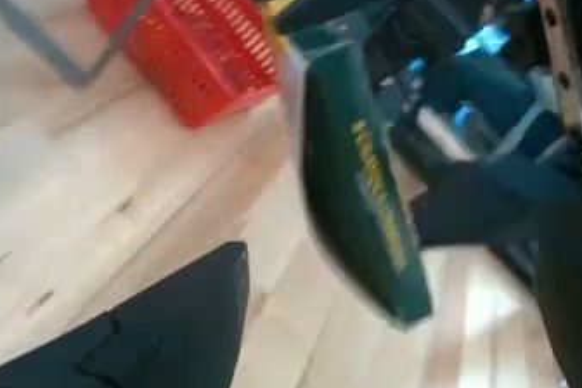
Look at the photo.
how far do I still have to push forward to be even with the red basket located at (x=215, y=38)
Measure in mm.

379 millimetres

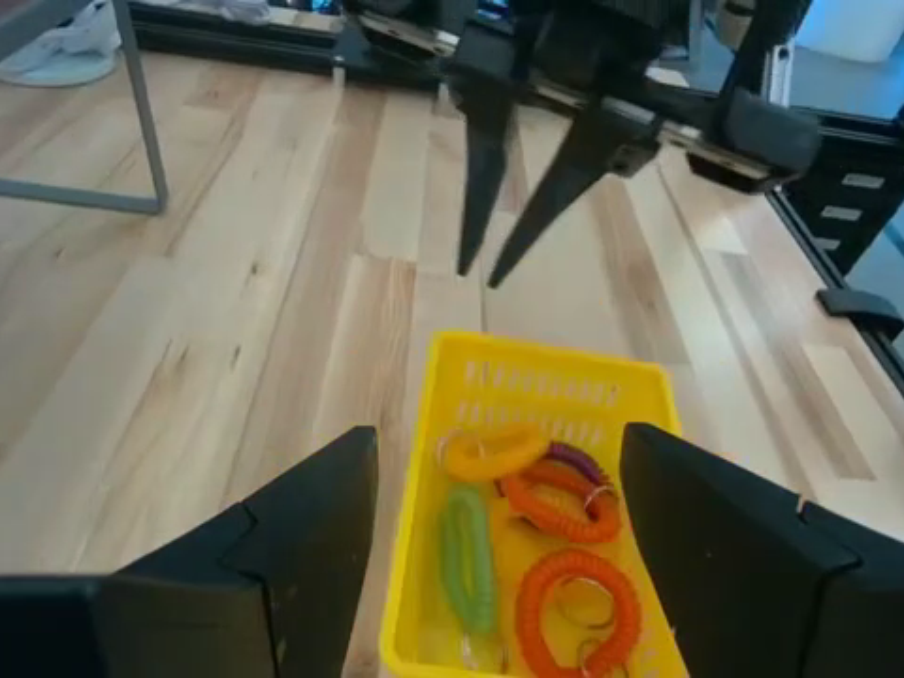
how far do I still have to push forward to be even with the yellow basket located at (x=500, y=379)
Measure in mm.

176 millimetres

